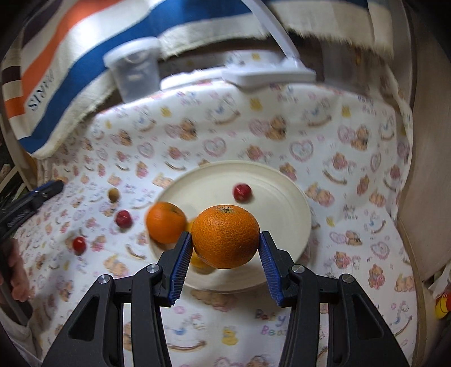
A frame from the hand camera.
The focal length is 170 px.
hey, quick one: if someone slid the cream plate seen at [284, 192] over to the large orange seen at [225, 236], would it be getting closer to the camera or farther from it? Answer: closer
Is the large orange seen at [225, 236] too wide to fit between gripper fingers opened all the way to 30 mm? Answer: yes
